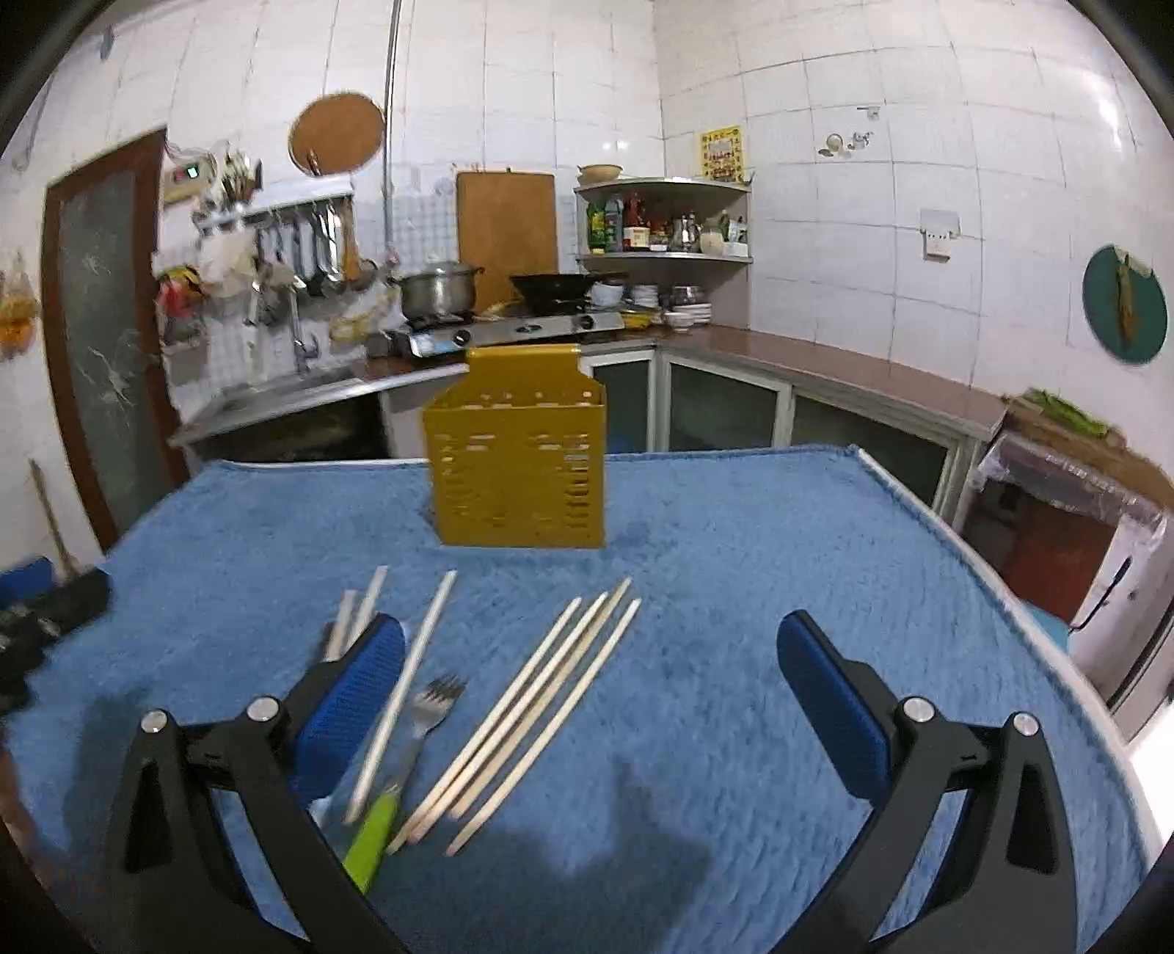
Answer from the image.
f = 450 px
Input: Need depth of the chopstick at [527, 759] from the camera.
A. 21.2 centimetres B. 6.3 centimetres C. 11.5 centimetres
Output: A
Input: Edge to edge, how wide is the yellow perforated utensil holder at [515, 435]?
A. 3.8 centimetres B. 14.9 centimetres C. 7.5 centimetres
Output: B
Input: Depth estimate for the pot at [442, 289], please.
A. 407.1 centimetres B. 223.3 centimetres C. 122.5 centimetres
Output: C
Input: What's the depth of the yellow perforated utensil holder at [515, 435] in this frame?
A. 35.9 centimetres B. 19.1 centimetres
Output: A
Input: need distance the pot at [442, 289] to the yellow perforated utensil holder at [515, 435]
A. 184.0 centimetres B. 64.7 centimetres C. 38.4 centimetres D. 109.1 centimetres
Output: D
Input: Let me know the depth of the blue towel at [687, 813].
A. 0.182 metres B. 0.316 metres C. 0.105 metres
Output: A
